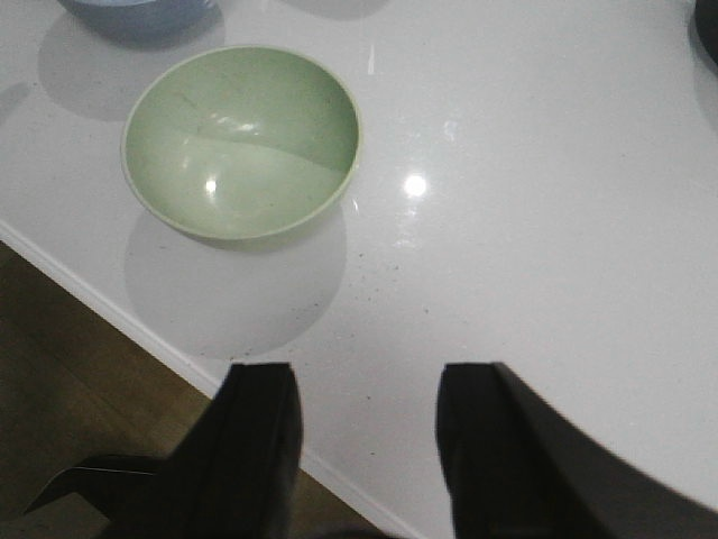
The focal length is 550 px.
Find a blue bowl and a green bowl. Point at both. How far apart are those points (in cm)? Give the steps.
Blue bowl: at (120, 19), depth ≈ 36.6 cm
Green bowl: at (240, 140), depth ≈ 36.0 cm
Difference across the image ≈ 11.3 cm
Depth difference = 36.6 − 36.0 = 0.6 cm
Distance = √(difference across the image² + depth difference²) = √(11.3² + 0.6²) = 11.3 cm
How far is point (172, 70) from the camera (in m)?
0.324
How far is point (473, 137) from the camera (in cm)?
38.7
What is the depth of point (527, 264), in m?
0.345
